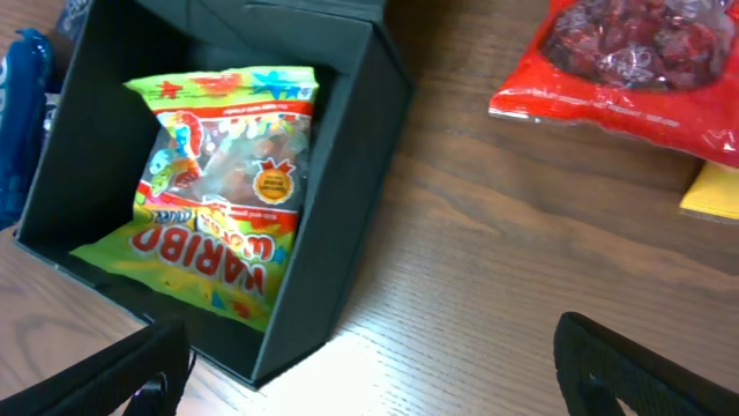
### How far is pixel x=471, y=51 to pixel x=244, y=275?
[A] 20.9 centimetres
[B] 14.3 centimetres
[C] 6.6 centimetres
[D] 9.7 centimetres
A

### Is it the case that pixel x=434, y=372 is closer to the camera than pixel x=184, y=171?
[A] No
[B] Yes
B

### How much distance separates the camera from pixel x=244, y=275?
[A] 53.7 centimetres
[B] 5.8 centimetres
[C] 25.6 centimetres
[D] 12.2 centimetres
C

### What's the depth of pixel x=573, y=121 in this frame?
[A] 18.9 centimetres
[B] 10.0 centimetres
A

### Looking at this photo, what's the depth of pixel x=691, y=21?
[A] 31.0 centimetres
[B] 17.0 centimetres
B

### How far does the camera sit from pixel x=172, y=131?
[A] 27.6 centimetres
[B] 15.4 centimetres
[C] 4.8 centimetres
[D] 8.6 centimetres
A

